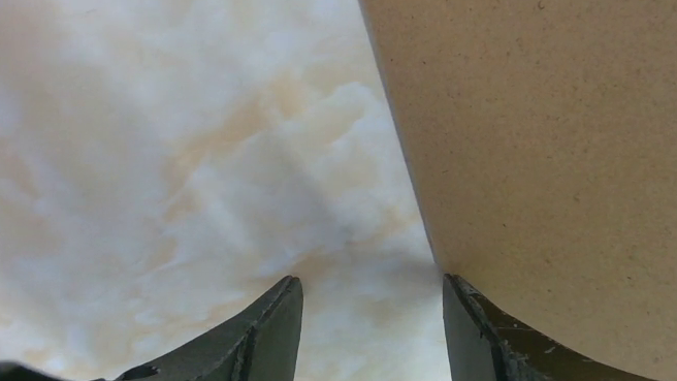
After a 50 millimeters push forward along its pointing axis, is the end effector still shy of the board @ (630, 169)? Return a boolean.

false

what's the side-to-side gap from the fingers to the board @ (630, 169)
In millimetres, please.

right 81 millimeters

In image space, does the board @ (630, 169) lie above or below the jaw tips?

above

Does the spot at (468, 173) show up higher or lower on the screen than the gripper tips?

higher

